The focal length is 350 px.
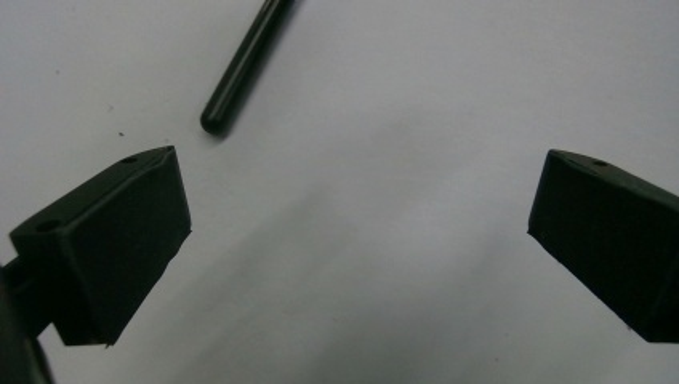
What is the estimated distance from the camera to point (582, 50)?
169 mm

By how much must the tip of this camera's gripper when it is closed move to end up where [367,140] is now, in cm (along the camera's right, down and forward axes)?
(0.8, -1.9, 4.8)

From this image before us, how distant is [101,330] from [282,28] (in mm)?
147

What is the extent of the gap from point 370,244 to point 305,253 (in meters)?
0.03

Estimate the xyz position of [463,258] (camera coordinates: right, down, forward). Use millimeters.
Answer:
(52, 28, 147)

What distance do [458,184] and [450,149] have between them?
0.65 inches

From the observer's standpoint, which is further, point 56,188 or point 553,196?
point 56,188

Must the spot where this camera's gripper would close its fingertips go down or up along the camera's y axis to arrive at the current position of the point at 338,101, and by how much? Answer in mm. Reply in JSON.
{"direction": "up", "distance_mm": 37}

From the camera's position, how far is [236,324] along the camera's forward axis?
0.14m

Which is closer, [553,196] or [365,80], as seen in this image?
[553,196]

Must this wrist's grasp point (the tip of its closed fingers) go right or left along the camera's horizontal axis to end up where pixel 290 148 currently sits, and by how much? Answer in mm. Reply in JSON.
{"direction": "left", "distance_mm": 26}

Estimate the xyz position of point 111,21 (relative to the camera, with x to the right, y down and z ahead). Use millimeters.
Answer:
(-108, -81, 163)

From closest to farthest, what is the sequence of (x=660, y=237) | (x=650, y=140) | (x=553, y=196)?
1. (x=660, y=237)
2. (x=553, y=196)
3. (x=650, y=140)

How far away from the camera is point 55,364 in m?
0.13

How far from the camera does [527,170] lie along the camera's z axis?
15.6 centimetres

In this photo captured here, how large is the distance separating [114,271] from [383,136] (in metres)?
0.12

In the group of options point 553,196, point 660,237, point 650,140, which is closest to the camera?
point 660,237

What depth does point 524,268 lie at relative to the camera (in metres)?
0.15

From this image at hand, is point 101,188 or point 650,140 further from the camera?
point 650,140

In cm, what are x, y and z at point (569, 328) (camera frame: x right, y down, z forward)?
(9.5, 5.7, 14.3)

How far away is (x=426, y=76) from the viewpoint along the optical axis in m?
0.16

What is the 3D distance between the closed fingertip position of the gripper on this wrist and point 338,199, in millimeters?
43

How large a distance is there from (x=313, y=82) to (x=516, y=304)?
13.1 cm

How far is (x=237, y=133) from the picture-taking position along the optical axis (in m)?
0.15

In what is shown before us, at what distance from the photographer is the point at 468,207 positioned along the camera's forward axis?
0.496ft

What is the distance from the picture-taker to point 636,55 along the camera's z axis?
169 millimetres

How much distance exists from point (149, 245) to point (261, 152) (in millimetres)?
84
